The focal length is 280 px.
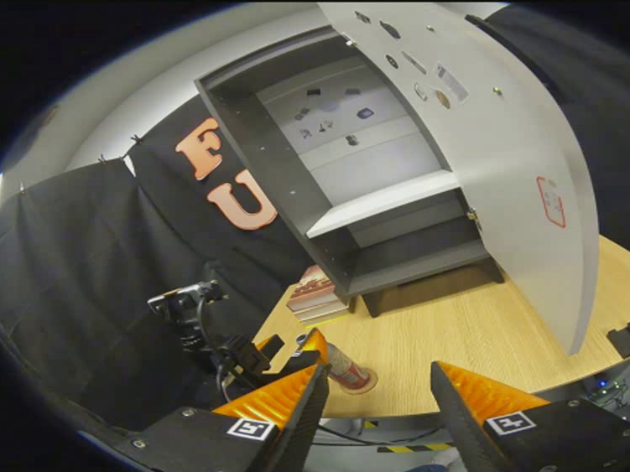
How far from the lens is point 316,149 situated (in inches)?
38.11

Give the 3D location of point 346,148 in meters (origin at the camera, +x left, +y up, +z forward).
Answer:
(-0.107, 0.380, 0.973)

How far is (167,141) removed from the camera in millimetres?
1026

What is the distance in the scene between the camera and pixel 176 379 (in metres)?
0.986

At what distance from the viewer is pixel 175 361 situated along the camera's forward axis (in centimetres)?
104.1

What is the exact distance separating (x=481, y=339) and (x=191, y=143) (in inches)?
50.09

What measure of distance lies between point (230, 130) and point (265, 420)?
0.600 meters

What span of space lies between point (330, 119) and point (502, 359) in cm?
100.5

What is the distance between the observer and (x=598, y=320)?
0.269 m

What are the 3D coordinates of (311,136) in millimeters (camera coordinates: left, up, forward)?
(28, 425, 950)

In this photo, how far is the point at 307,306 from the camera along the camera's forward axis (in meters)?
0.848

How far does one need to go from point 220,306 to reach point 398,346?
2.691 feet

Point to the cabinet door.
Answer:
(504, 167)

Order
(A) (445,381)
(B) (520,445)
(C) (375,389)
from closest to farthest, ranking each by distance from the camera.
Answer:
(B) (520,445), (A) (445,381), (C) (375,389)

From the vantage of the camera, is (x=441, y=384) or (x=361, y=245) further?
(x=361, y=245)

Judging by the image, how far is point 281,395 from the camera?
0.106 m

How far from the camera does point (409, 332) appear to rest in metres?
0.591

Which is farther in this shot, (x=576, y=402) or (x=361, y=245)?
(x=361, y=245)
